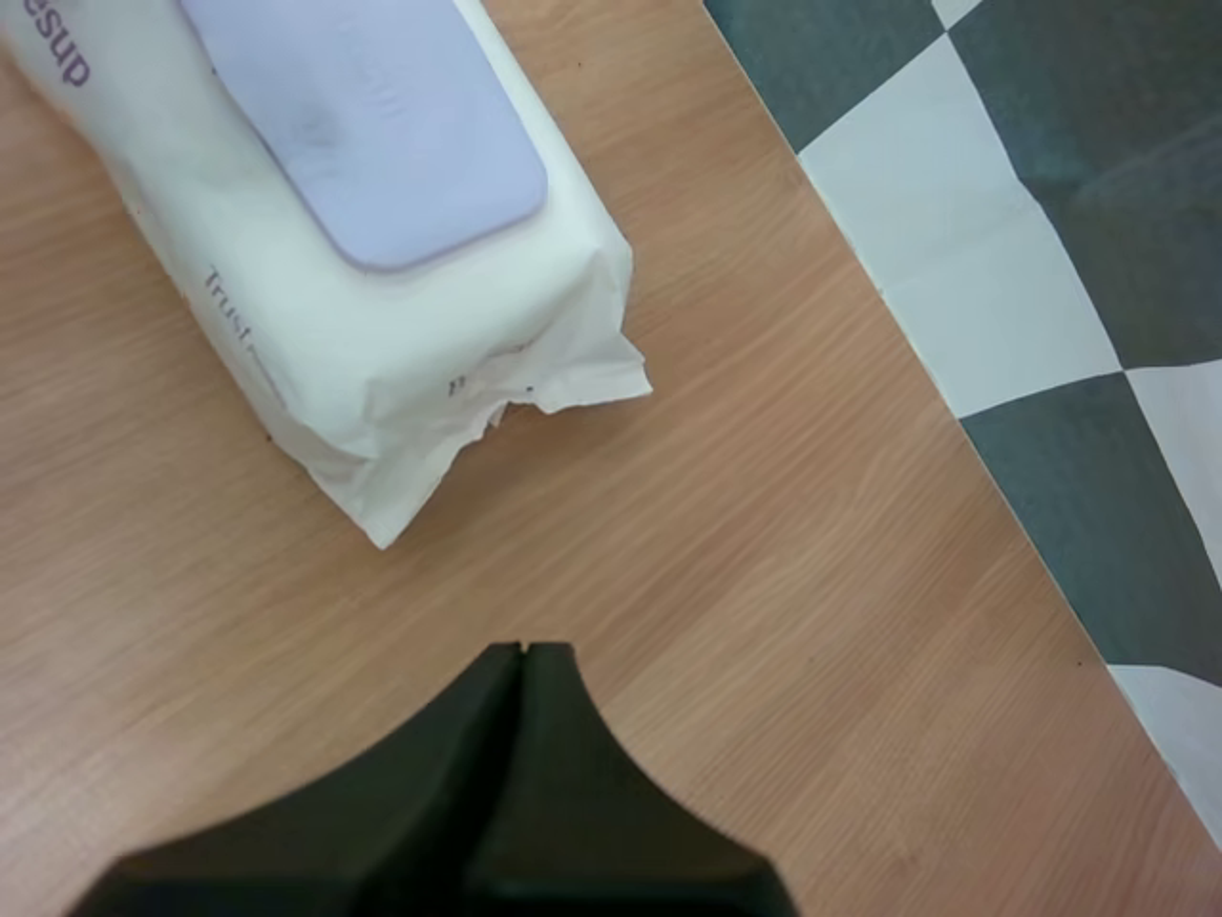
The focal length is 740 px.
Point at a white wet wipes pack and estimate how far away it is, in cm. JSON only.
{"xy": [384, 234], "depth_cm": 18.9}
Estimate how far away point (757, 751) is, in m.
0.293
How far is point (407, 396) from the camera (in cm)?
19.8
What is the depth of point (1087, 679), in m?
0.381
